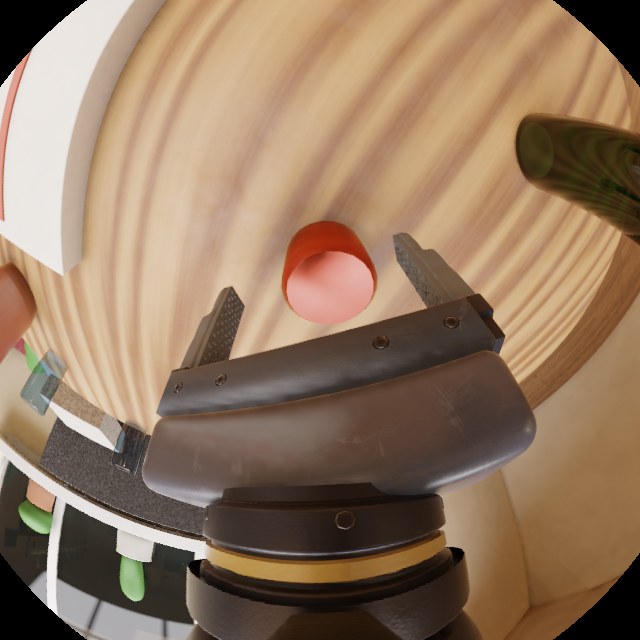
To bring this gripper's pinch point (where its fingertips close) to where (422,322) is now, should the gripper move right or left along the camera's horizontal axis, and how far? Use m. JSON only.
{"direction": "right", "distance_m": 0.033}

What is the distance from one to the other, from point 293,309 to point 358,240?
6.6cm

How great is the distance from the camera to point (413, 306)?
0.740ft

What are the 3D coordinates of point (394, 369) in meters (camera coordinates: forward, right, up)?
(0.054, 0.018, -0.012)

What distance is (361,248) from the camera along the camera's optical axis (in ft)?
0.475

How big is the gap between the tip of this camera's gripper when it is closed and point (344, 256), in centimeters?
2.6

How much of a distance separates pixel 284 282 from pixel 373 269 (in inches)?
2.23

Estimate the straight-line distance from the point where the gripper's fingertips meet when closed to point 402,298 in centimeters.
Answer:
10.7

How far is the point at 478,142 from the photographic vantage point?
0.121 meters

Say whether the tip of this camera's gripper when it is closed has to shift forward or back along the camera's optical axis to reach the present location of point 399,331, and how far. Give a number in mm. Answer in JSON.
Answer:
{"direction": "back", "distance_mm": 90}

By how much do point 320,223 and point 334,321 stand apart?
0.072 m

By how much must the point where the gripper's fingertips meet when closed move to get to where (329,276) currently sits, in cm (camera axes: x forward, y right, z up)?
(-0.9, 1.1, -0.5)

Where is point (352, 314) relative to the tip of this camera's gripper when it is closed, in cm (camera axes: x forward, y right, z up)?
(1.1, 2.7, -2.8)

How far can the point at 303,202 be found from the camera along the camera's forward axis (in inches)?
6.24

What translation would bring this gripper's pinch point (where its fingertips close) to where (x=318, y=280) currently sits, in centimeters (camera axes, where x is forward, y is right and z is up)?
(-0.8, 0.4, -0.7)

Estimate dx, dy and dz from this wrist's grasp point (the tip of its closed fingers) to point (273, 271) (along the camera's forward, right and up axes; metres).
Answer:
(0.042, -0.034, 0.009)

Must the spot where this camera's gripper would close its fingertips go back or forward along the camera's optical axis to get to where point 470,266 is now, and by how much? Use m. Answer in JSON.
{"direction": "forward", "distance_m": 0.044}

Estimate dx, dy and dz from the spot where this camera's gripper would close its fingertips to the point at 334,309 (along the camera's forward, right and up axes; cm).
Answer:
(0.7, 1.5, -2.4)

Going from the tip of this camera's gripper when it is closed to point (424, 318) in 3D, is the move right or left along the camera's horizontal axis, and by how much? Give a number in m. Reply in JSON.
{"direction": "right", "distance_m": 0.034}

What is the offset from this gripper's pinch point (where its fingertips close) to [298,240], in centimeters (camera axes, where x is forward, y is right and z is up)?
(0.1, -1.0, 2.2)
